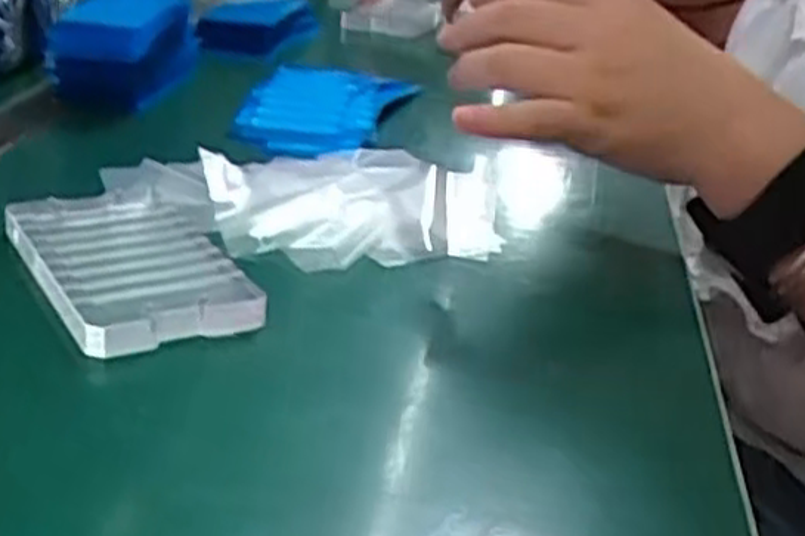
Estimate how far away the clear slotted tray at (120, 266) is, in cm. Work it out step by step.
Edges: (41, 291), (265, 293)
True span ≈ 8.9 cm
Span in the image = √((265 − 41)² + (293 − 291)²) = 224 px
Focal length ≈ 1030 px
Depth = focal length × true span / span in the image = 1030 × 8.9 / 224 = 40.9 cm
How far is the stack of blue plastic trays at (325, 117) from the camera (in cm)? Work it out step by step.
Edges: (231, 133), (419, 87)
True span ≈ 11.8 cm
Span in the image = √((419 − 231)² + (133 − 87)²) = 194 px
Depth = focal length × true span / span in the image = 1030 × 11.8 / 194 = 62.6 cm
